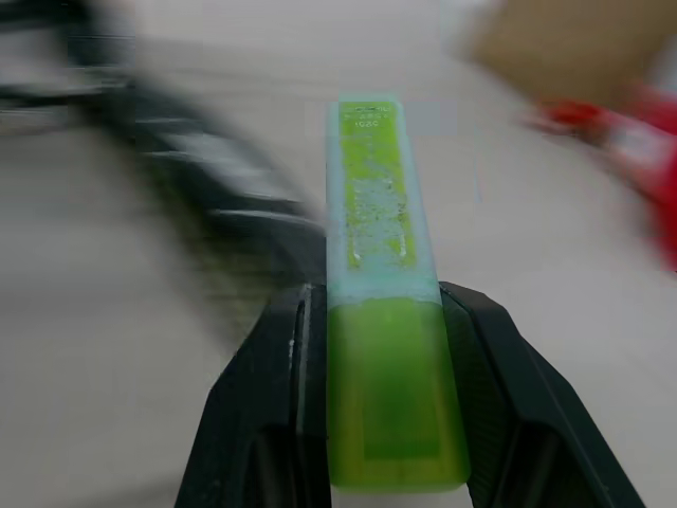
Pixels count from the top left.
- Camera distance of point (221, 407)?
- 6.1 centimetres.
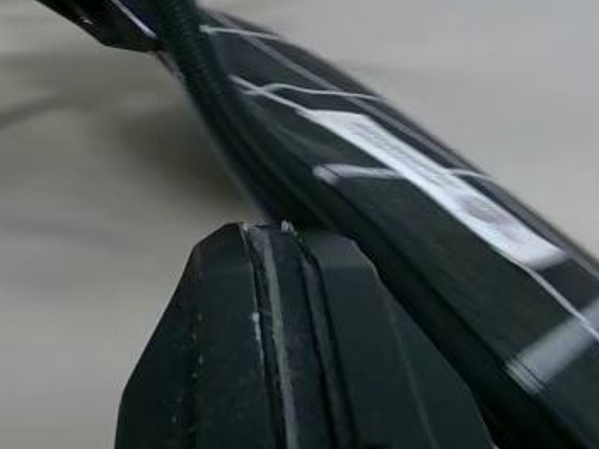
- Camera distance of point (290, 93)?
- 13.0 centimetres.
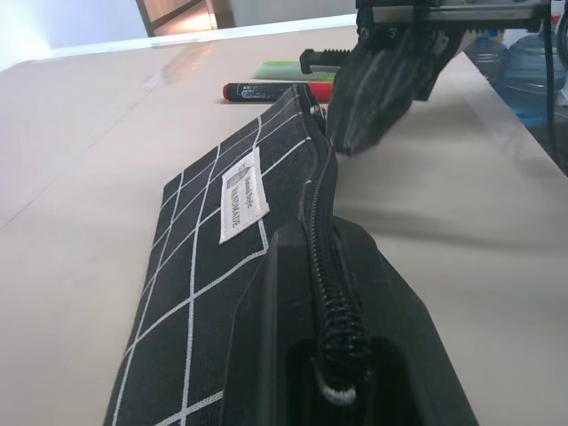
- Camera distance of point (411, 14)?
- 15.6 centimetres.
